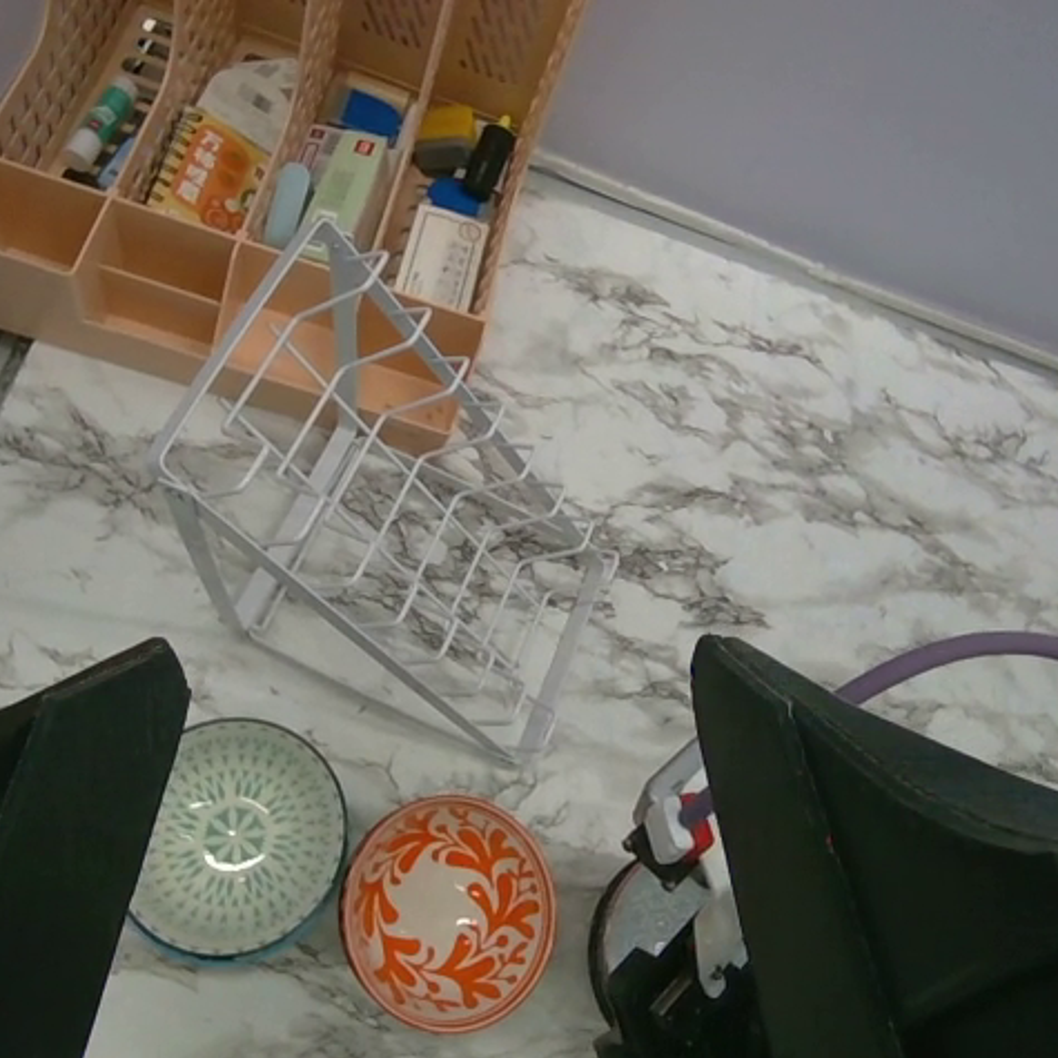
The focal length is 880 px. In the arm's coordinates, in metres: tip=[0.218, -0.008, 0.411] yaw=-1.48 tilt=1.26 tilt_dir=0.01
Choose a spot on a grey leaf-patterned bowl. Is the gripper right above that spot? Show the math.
Grey leaf-patterned bowl: at (246, 847)
Spot straight below the gripper: (306, 818)
Offset right in the image ≈ -0.030 m
Offset up in the image ≈ -0.014 m
Image right, in the arm's axes = (cos(yaw), sin(yaw)) = (cos(-1.48), sin(-1.48)) = (0.091, -0.996)
Image up, in the arm's axes = (-sin(yaw), cos(yaw)) = (0.996, 0.091)
Move = offset right × image right + offset up × image up = -0.030 × (0.091, -0.996) + (-0.014) × (0.996, 0.091) = (-0.017, 0.029) m
New position = tip + move = (0.218, -0.008) + (-0.017, 0.029) = (0.201, 0.021) m
Distance to move = √((-0.017)² + 0.029²) = 0.034 m
Lined up (within 0.02 m)? 0.034 ≥ 0.02, so no
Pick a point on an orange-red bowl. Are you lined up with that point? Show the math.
Orange-red bowl: at (451, 896)
Spot straight below the gripper: (306, 818)
Offset right in the image ≈ 0.084 m
Offset up in the image ≈ -0.040 m
Image right, in the arm's axes = (cos(yaw), sin(yaw)) = (cos(-1.48), sin(-1.48)) = (0.091, -0.996)
Image up, in the arm's axes = (-sin(yaw), cos(yaw)) = (0.996, 0.091)
Move = offset right × image right + offset up × image up = 0.084 × (0.091, -0.996) + (-0.040) × (0.996, 0.091) = (-0.032, -0.087) m
New position = tip + move = (0.218, -0.008) + (-0.032, -0.087) = (0.186, -0.095) m
Distance to move = √((-0.032)² + (-0.087)²) = 0.093 m
Lined up (within 0.02 m)? 0.093 ≥ 0.02, so no
